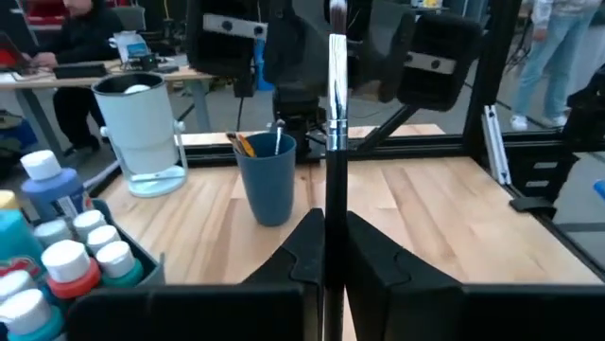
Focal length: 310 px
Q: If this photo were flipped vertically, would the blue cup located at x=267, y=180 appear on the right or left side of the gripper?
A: left
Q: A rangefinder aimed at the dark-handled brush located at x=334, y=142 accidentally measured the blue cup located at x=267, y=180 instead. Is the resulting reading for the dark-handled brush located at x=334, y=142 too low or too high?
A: too high
